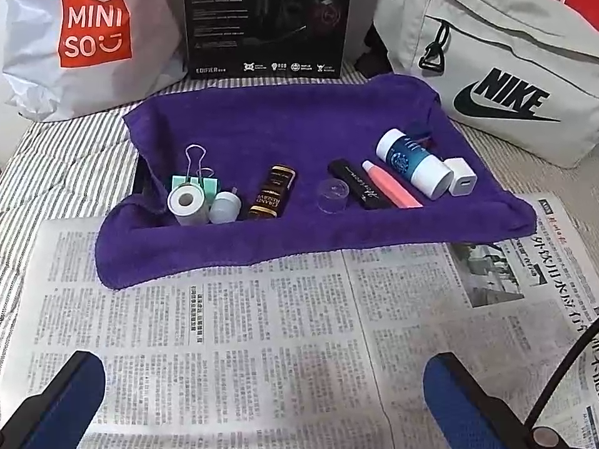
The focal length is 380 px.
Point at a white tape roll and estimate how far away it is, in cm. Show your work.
Position in the image: (188, 204)
Opposite edges: (167, 204), (207, 204)
Size in pixels = 207 − 167 = 40 px
Actual size ≈ 3.2 cm
Depth = focal length × actual size ÷ size in pixels = 380 × 3.2 ÷ 40 = 30.4 cm
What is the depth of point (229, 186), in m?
0.348
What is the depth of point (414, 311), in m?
0.274
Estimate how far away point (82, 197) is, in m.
0.351
